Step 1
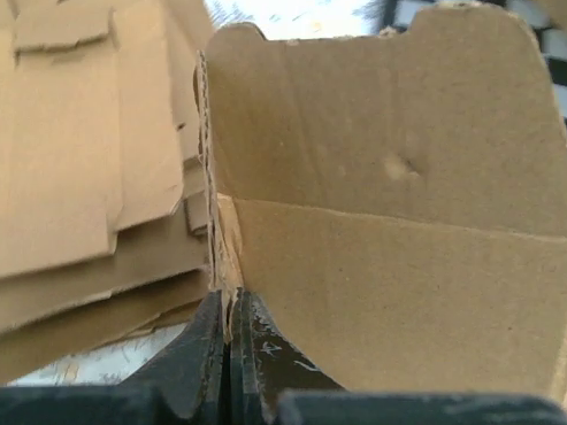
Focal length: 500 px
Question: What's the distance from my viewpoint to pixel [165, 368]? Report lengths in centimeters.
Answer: Approx. 8.2 centimetres

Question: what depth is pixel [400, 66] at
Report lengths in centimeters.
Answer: Approx. 13.1 centimetres

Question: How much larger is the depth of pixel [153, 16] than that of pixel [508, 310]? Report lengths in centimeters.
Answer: Approx. 29.3 centimetres

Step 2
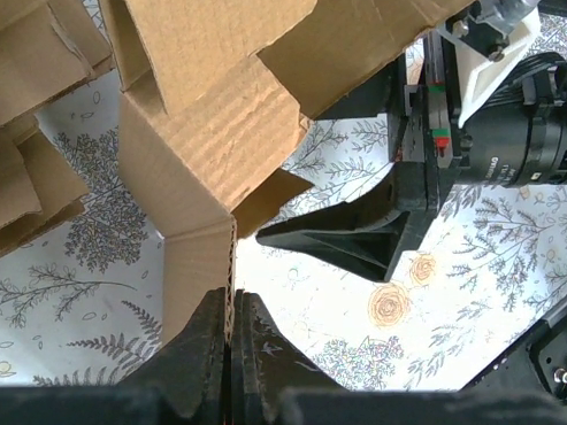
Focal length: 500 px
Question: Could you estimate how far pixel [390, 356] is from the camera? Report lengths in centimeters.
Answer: Approx. 39.7 centimetres

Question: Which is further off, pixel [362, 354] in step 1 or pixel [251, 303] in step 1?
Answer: Pixel [362, 354] in step 1

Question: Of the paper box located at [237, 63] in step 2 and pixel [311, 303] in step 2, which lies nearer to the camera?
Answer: The paper box located at [237, 63] in step 2

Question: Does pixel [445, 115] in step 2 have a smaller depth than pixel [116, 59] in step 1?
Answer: Yes

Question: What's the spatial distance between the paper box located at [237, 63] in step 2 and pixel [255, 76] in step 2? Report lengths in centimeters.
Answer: Approx. 0.6 centimetres

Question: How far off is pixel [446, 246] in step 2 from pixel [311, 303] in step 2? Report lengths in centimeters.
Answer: Approx. 12.8 centimetres

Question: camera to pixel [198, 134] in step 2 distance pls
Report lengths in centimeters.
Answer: Approx. 13.5 centimetres

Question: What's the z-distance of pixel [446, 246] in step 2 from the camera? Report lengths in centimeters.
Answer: Approx. 41.2 centimetres

